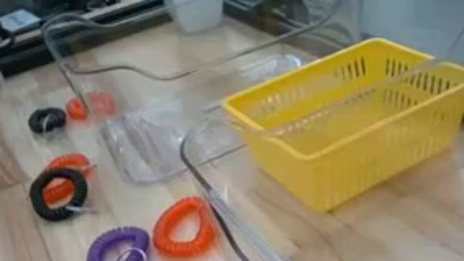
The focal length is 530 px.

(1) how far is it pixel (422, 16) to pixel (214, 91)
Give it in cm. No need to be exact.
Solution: 273 centimetres
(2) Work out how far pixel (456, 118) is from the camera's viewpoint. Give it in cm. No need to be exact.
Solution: 38 centimetres
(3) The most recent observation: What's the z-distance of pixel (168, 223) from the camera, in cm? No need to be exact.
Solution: 37 centimetres
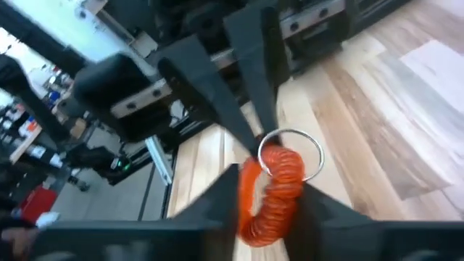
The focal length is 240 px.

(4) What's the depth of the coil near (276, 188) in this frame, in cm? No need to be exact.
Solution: 9 centimetres
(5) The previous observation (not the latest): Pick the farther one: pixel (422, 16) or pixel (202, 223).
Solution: pixel (422, 16)
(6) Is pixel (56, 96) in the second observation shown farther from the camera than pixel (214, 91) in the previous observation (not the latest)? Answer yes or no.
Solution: yes
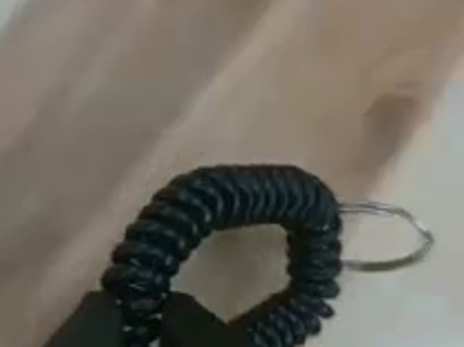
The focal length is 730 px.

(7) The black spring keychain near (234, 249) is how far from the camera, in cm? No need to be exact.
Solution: 14 centimetres
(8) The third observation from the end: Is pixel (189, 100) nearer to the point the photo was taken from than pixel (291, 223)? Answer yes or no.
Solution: no
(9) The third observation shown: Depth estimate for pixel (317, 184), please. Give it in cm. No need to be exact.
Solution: 13 centimetres
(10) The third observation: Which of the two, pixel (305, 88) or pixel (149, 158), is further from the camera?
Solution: pixel (305, 88)
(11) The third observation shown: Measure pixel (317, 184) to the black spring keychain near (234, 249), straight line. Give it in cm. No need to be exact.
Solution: 2 centimetres
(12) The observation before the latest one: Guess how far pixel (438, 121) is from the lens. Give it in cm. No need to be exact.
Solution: 25 centimetres
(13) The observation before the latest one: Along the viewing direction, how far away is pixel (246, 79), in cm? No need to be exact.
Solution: 12 centimetres
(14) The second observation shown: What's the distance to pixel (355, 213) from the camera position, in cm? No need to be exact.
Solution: 6 centimetres
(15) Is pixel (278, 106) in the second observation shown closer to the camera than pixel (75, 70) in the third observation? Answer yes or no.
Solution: no
